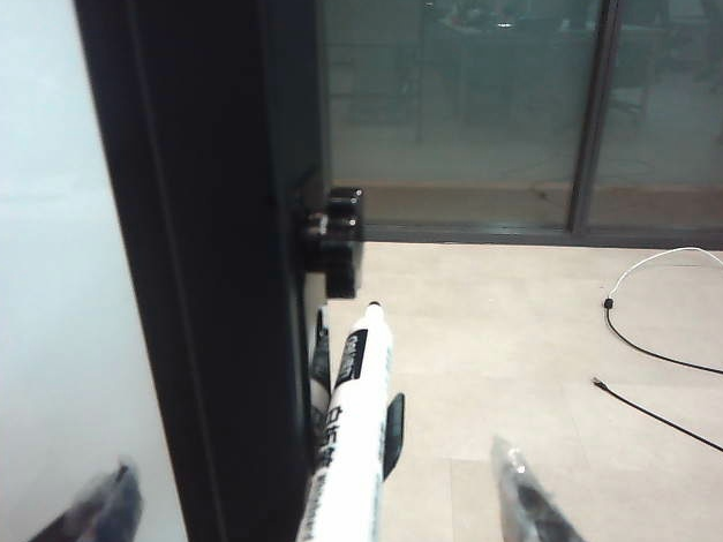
From where the camera sits, does the pen near (x=348, y=436) lie nearer than pixel (x=671, y=521)? (yes/no)
yes
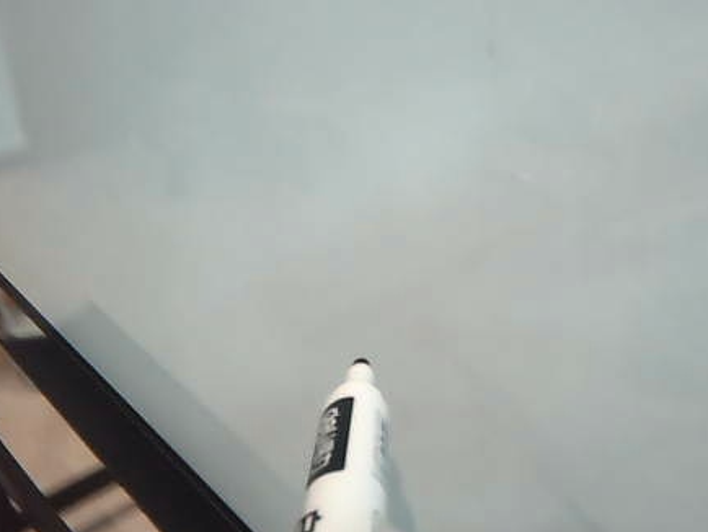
From where the camera sits, does pixel (x=521, y=195) lie nearer than the pen near (x=333, y=524)? (yes/no)
no
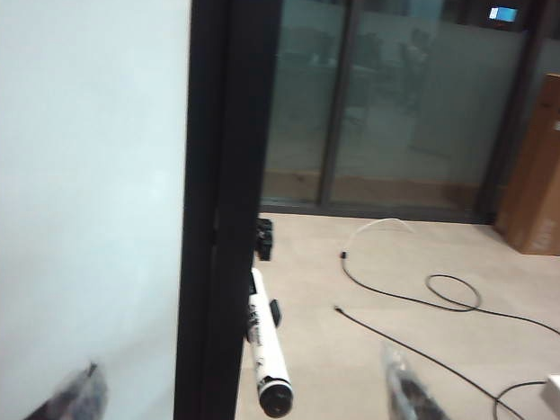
From where the camera sits, does the whiteboard near (x=81, y=176) lie nearer than pixel (x=274, y=306)? (yes/no)
yes
